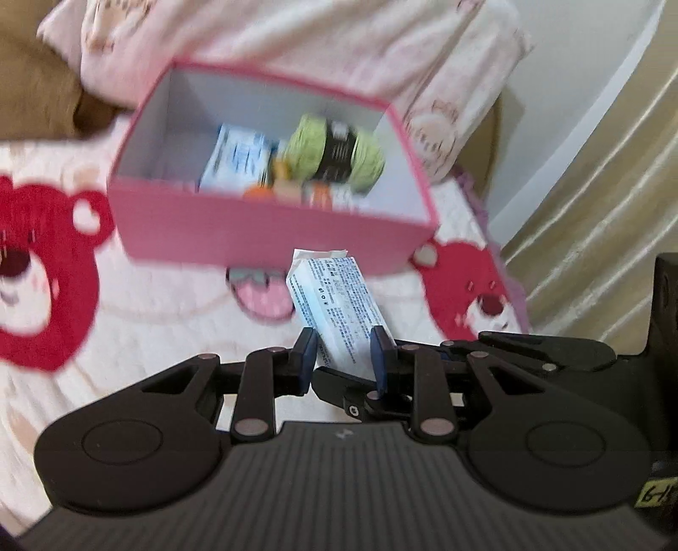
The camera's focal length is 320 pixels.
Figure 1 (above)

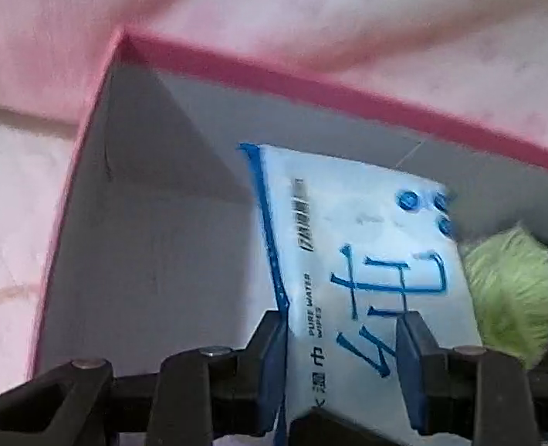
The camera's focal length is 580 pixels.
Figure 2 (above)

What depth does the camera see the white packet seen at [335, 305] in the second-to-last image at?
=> 6.5 in
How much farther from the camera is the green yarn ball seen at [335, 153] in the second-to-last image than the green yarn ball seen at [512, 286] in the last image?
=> 4.7 in
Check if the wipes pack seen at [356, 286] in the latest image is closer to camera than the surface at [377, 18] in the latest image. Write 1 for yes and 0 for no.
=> 1
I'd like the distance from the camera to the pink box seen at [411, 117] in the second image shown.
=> 7.8 in
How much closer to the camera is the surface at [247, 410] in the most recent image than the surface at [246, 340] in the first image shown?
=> 6.0 in
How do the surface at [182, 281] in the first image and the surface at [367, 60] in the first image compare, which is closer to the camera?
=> The surface at [182, 281] in the first image
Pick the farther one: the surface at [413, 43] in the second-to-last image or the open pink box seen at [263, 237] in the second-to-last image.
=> The surface at [413, 43] in the second-to-last image
